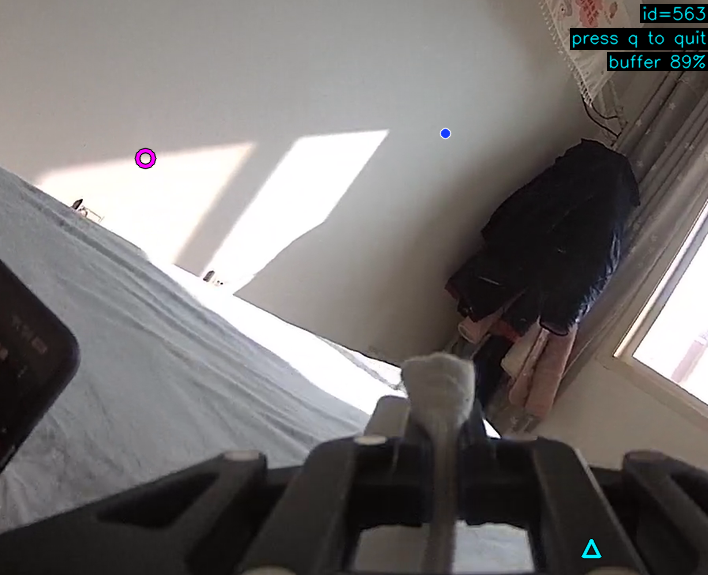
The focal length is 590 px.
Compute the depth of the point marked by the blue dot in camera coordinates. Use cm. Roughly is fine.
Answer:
210cm
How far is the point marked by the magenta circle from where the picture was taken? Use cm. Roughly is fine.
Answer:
146cm
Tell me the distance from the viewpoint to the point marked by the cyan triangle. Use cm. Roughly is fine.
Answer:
7cm
